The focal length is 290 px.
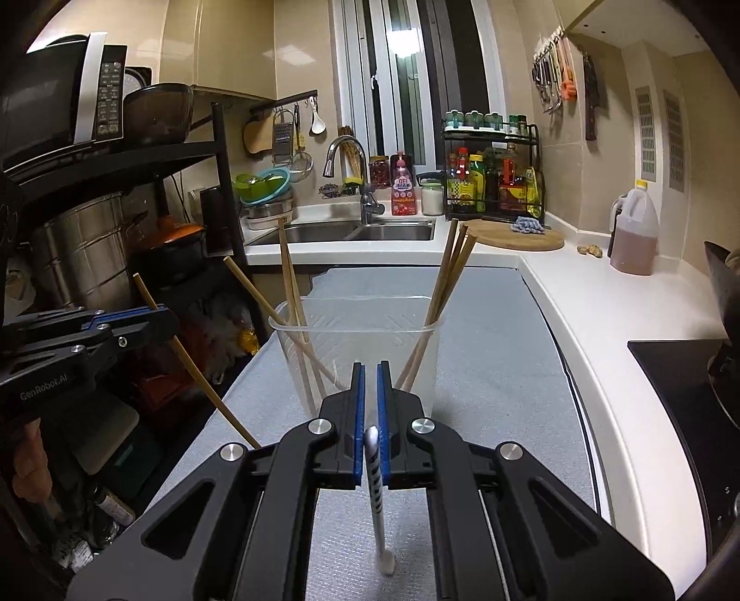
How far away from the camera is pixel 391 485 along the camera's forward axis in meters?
0.066

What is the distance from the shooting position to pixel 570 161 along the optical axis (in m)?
0.630

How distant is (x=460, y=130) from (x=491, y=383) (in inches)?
37.15

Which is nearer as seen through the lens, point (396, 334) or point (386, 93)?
point (396, 334)

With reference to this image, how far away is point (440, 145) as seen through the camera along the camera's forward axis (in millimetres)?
1122

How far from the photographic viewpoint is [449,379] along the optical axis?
0.363 m

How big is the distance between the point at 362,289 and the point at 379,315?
1.223 feet

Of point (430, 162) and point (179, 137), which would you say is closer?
point (179, 137)

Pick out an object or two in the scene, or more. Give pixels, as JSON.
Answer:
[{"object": "clear cup", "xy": [356, 351]}]

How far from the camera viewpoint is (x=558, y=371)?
1.090 ft

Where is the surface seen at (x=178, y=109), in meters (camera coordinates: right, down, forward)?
(-0.492, -0.500, 0.475)

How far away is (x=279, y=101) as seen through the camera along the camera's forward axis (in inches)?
42.61

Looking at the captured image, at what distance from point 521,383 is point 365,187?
0.950 metres

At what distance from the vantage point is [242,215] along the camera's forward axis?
1190 millimetres

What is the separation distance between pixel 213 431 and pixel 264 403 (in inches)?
3.24

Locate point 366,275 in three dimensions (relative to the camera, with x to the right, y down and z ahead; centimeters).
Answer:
(-0.9, -7.0, 71.0)

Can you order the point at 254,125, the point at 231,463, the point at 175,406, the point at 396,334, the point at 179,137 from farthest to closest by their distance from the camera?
the point at 254,125
the point at 175,406
the point at 179,137
the point at 396,334
the point at 231,463

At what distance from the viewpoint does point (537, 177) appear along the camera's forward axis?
33.98 inches
